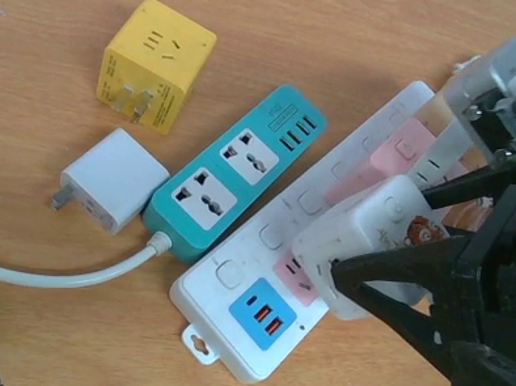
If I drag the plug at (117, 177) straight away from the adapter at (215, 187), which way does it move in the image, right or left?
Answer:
Left.
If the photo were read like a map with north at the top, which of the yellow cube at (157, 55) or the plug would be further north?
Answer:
The yellow cube.
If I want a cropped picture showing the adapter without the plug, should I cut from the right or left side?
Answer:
Left.
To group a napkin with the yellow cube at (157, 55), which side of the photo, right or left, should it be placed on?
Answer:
Left.
